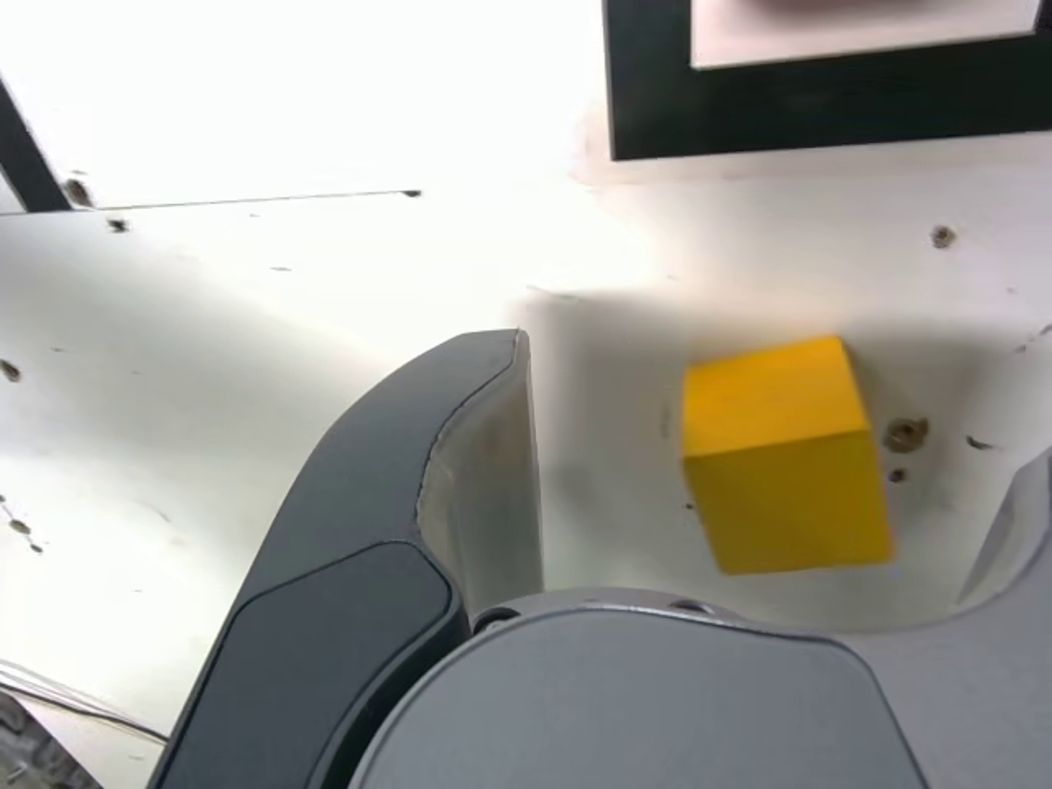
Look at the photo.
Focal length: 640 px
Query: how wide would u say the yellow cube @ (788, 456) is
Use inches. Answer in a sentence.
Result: For the yellow cube @ (788, 456), the width is 1.5 in.
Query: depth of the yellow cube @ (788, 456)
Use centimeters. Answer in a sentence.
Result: From the lens, the yellow cube @ (788, 456) is about 13.5 cm away.
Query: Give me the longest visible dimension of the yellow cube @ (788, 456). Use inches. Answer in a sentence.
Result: Measured along its longest side, the yellow cube @ (788, 456) is about 2.2 in.
